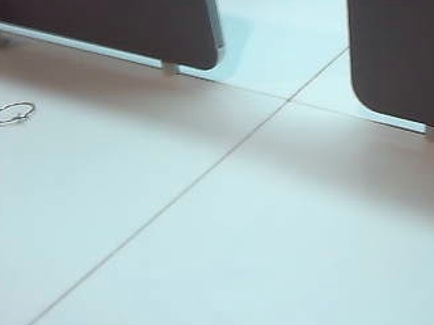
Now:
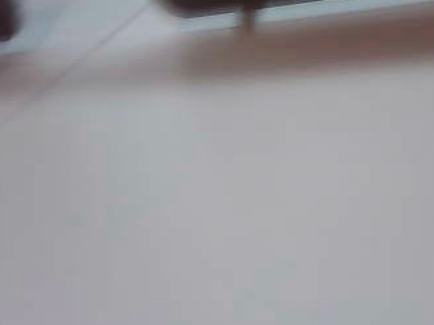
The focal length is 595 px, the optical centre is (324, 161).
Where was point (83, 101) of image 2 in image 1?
[269, 183]
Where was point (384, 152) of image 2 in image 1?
out of view
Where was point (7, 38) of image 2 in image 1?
[205, 69]
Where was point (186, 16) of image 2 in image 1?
[378, 113]
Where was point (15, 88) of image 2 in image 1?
[206, 132]
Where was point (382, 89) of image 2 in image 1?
out of view
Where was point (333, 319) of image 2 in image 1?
out of view
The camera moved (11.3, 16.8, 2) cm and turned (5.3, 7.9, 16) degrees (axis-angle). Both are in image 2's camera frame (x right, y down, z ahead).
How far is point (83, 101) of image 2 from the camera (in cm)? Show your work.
Same point in image 1: (269, 183)
Lens distortion: small
With the camera's turn undone = (269, 183) rotated by (-5.3, -7.9, -16) degrees = (201, 265)
Parallax in y = 265 - 101 = 164 px
Pixels from centre = 265 - 161 = 104 px
Depth = (focal length * move down - pixels from centre * move ahead) / parallax = (595 * 16.8 - 104 * 2) / 164 = (9996 - 208) / 164 = 9788 / 164 = 59.7 cm
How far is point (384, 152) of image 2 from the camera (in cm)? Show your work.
Same point in image 1: out of view, so can't triangulate
Depth by eye ≈ 40.0 cm
